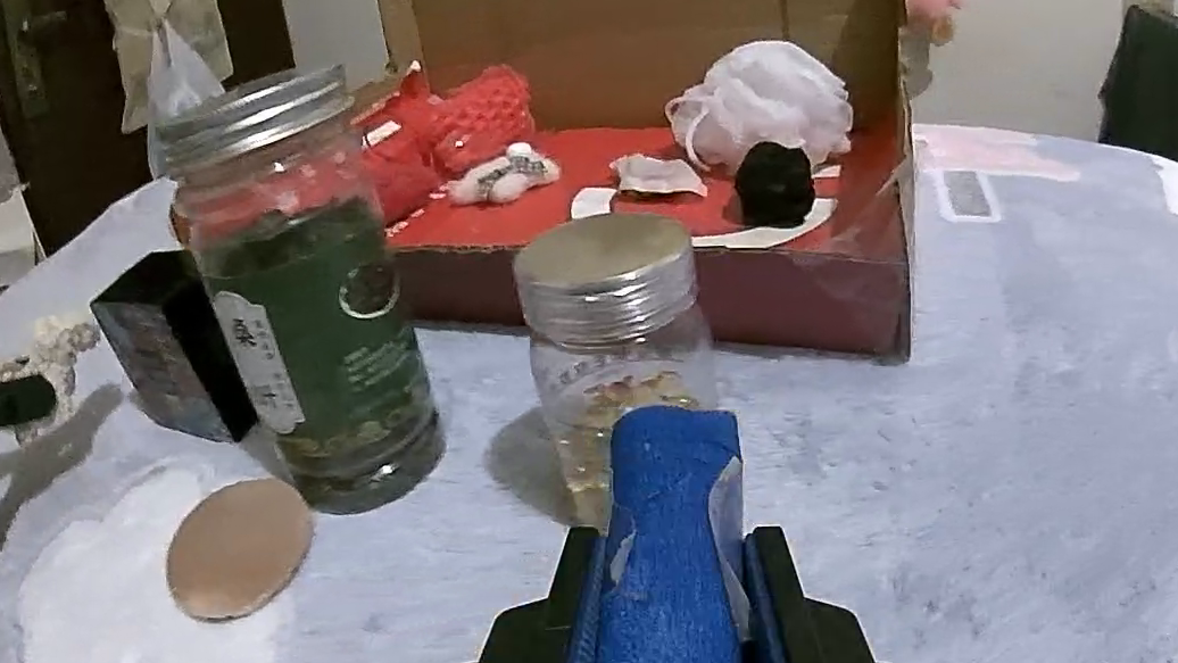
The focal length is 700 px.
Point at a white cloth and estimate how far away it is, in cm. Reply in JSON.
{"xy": [1139, 489], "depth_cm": 16.7}
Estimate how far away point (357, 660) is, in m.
0.154
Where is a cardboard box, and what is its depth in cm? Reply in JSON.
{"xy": [608, 27], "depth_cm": 43.1}
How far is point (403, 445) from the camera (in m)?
0.198
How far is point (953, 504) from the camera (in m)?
0.175
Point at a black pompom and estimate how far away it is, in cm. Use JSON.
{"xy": [773, 181], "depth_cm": 30.4}
